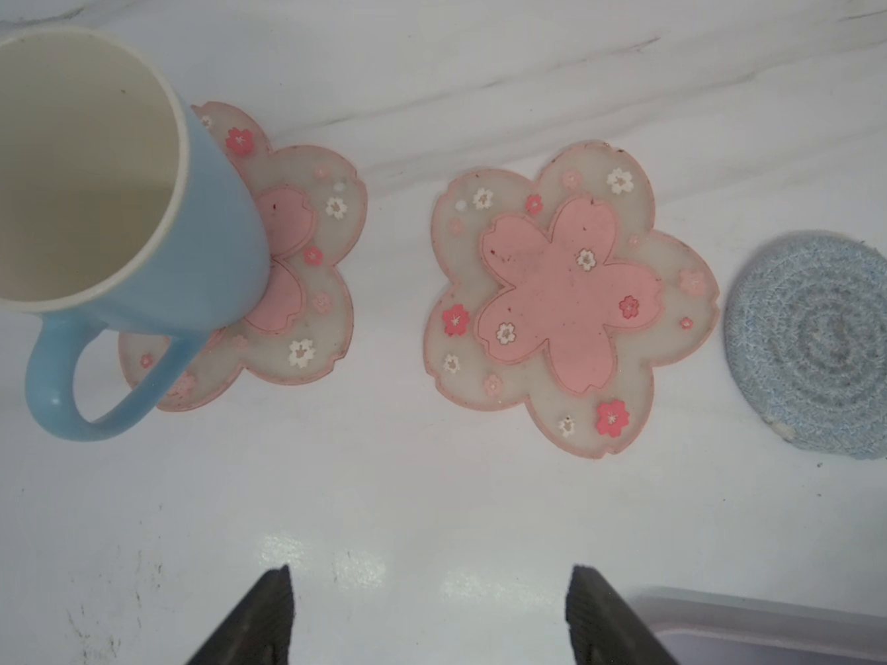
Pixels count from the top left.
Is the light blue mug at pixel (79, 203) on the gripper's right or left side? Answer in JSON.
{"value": "left"}
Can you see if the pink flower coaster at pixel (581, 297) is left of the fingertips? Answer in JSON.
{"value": false}
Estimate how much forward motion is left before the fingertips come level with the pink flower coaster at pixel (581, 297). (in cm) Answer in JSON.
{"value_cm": 15.6}
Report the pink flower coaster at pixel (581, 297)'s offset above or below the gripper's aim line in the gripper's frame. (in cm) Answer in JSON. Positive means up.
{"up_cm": 0.3}
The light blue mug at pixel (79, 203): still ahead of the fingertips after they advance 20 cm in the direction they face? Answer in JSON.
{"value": false}
